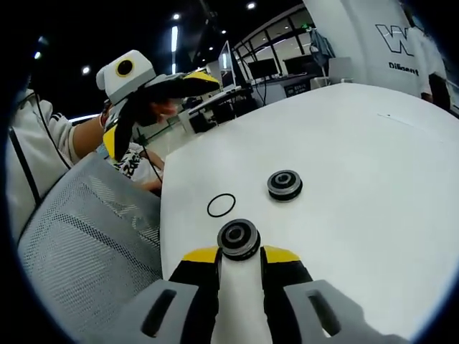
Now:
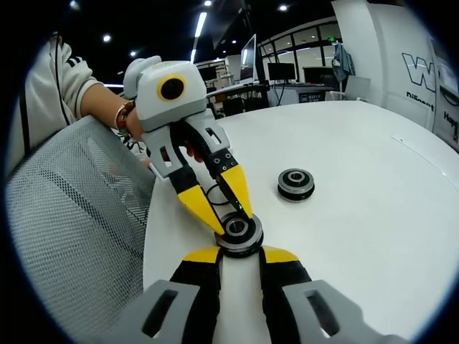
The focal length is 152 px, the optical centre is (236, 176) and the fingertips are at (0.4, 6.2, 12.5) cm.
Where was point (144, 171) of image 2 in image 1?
[148, 195]
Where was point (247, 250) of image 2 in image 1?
[245, 253]
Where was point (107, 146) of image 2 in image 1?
[109, 179]
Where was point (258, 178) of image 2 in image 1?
[250, 185]
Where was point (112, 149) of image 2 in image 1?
[114, 181]
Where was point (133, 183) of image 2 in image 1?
[141, 208]
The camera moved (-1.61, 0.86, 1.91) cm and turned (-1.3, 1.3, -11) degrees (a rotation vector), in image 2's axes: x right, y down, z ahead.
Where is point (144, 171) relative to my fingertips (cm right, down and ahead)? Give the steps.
In image 1: (148, 195)
Lens distortion: too large to triangulate
Estimated depth ≈ 25.9 cm
Right of the camera ≈ -18.0 cm
Down from the camera ≈ -0.9 cm
Offset = (right, down, depth) - fingertips = (-18.0, -0.9, 25.9) - (0.4, 6.2, 12.5) = (-18.4, -7.1, 13.4) cm
Would closing now pinch that exact spot? no
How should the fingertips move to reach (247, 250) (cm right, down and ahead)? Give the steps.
In image 1: (245, 253)
Lens distortion: small
With the camera's turn undone = (245, 253) rotated by (1.3, -1.3, 11) degrees = (227, 249)
Disparity in x = 227 - 247 = -20 px
Pixels from centre = 227 - 236 = -9 px
Depth = (focal length × move right - pixels from centre × move ahead) / disparity = (152 × (-1.61) - (-9) × 1.91) / (-20) = (-244.72 - (-17.19)) / (-20) = -227.53 / (-20) = 11.4 cm
Right of the camera ≈ 0.9 cm
Down from the camera ≈ 6.1 cm
Offset = (right, down, depth) - fingertips = (0.9, 6.1, 11.4) - (0.4, 6.2, 12.5) = (0.5, -0.1, -1.1) cm
Would closing now pinch that exact spot? yes
